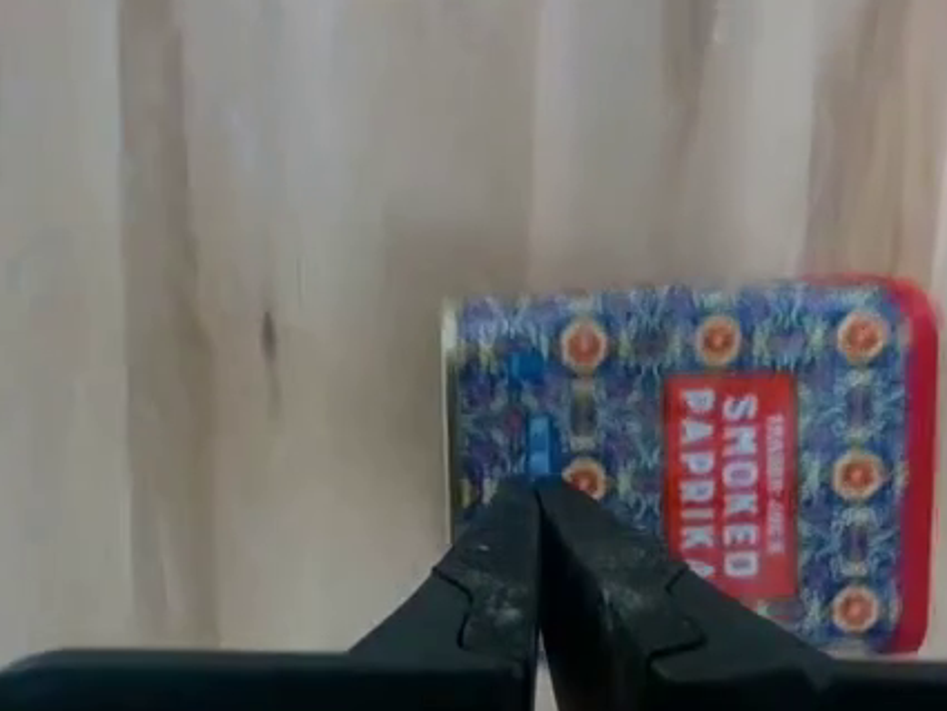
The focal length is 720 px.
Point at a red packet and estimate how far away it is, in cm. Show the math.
Location: (725, 406)
Endpoints: (451, 465), (932, 465)
Apparent size = 932 - 451 = 481 px
Physical size ~ 7.8 cm
Distance = focal length * physical size / apparent size = 720 * 7.8 / 481 = 11.7 cm
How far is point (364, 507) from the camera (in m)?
0.162
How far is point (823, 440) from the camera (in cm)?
11.5
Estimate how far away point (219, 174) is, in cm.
15.2
